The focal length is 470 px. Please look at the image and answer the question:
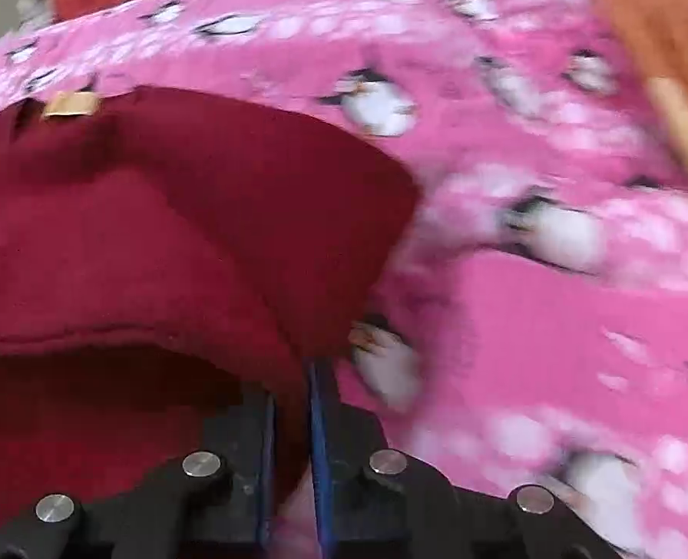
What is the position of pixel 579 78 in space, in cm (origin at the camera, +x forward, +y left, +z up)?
(29.5, -17.8, 14.2)

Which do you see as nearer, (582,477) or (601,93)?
(582,477)

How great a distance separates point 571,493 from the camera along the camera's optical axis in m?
0.132

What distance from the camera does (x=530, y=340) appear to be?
0.576ft

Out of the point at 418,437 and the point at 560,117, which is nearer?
the point at 418,437

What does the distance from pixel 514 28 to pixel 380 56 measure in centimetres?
17.4

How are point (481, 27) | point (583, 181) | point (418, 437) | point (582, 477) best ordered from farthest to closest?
point (481, 27) > point (583, 181) > point (418, 437) > point (582, 477)

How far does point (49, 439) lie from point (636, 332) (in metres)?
0.259

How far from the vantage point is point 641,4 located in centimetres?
21.7

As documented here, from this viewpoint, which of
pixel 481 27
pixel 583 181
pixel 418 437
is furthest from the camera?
pixel 481 27

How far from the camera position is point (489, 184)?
20.3 cm

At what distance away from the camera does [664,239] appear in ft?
0.642

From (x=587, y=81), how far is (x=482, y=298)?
8.56 inches

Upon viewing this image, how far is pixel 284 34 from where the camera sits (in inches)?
9.70

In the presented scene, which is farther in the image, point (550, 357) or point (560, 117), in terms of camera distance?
point (560, 117)

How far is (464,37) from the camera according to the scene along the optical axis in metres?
0.267

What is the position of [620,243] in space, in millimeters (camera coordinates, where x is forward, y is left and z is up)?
(197, -132, 15)

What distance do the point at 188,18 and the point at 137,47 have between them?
0.180 feet

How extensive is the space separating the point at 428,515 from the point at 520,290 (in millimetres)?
139

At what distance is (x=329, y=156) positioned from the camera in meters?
0.186

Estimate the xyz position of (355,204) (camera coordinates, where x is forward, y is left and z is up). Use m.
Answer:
(0.178, -0.005, 0.028)

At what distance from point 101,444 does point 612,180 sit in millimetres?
296

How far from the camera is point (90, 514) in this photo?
0.065 m
